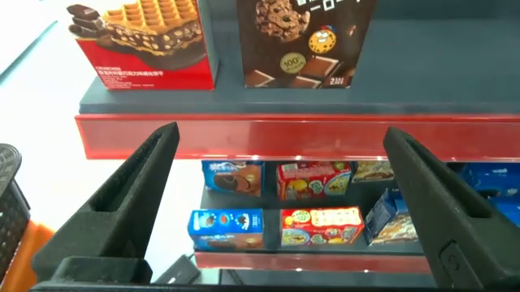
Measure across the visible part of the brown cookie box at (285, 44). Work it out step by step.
Real size ≈ 8.2 cm
Edges: (240, 44), (362, 44)
Apparent size = 362 - 240 = 122 px
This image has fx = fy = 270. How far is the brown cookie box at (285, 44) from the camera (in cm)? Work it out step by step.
Depth = focal length * real size / apparent size = 270 * 8.2 / 122 = 18.1 cm
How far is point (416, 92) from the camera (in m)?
0.202
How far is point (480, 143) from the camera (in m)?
0.200
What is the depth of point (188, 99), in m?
0.202
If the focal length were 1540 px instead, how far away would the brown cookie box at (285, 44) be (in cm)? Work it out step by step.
Depth = focal length * real size / apparent size = 1540 * 8.2 / 122 = 103.5 cm
